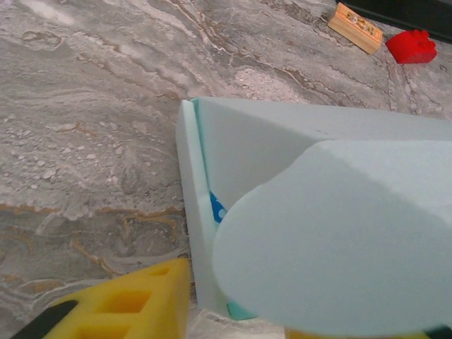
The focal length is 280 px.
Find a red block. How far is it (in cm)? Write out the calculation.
Position in the image: (410, 47)
Edge pixels: (389, 48), (435, 45)
Span in pixels = sqrt((435 - 389)^2 + (48 - 45)^2) = 46 px
Real span: about 5.1 cm
Distance from the camera = focal length * real span / span in pixels = 280 * 5.1 / 46 = 31.0 cm
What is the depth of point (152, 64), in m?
0.198
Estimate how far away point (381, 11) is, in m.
0.337
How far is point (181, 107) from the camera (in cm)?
14.2
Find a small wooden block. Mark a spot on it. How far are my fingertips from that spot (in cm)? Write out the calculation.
Where the fingertips would meet: pixel (233, 274), depth: about 9.3 cm
Small wooden block: pixel (364, 34), depth: about 29.3 cm
Forward = object depth - fingertip depth = 29.3 - 9.3 = 20.0 cm
Right of the fingertips: about 14.3 cm
Down from the fingertips: about -17.9 cm
Distance = sqrt(forward^2 + right^2 + down^2) = sqrt(20.0^2 + 14.3^2 + (-17.9)^2) = 30.4 cm
